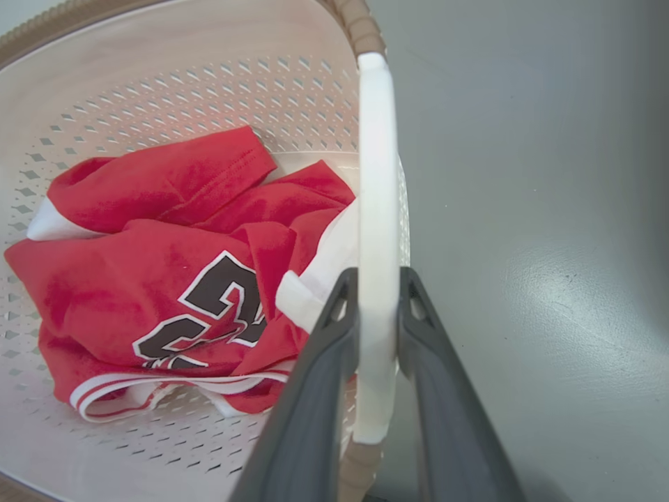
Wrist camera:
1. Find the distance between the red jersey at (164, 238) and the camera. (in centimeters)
~19.2 centimeters
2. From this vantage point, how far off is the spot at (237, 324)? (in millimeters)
~205 millimeters
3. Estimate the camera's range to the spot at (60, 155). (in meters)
~0.231 meters
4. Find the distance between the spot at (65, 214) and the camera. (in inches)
~8.1 inches
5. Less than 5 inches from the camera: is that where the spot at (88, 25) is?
no
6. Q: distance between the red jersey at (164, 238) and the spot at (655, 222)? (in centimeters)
~29.6 centimeters
